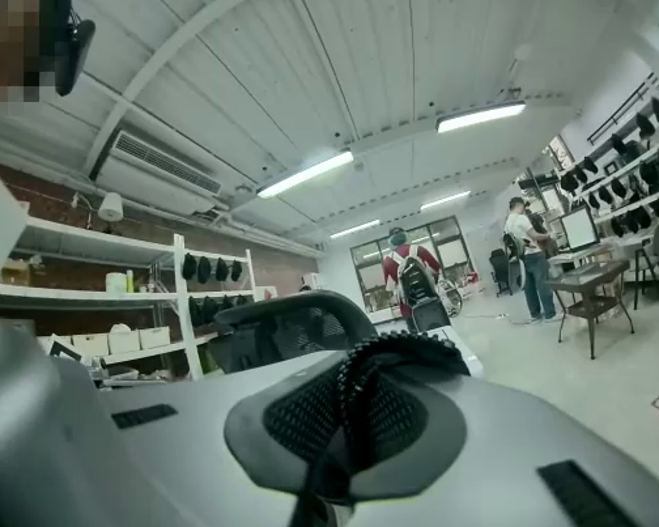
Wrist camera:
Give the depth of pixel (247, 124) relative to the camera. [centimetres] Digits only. 172
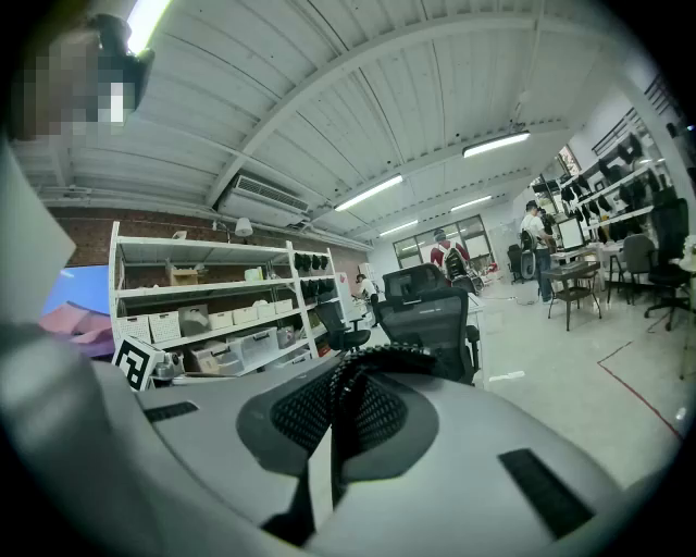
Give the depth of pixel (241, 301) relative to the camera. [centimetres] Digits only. 213
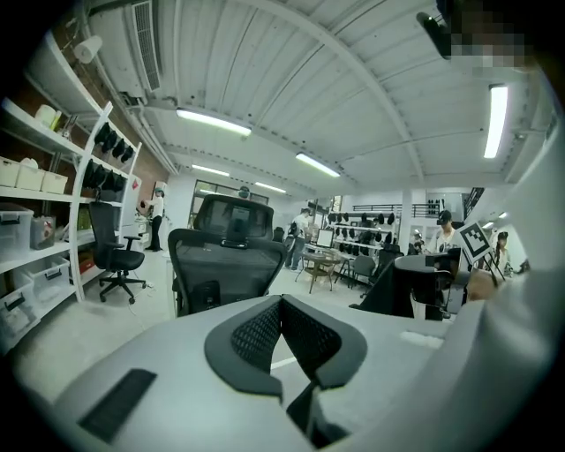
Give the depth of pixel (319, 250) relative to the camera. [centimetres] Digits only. 342
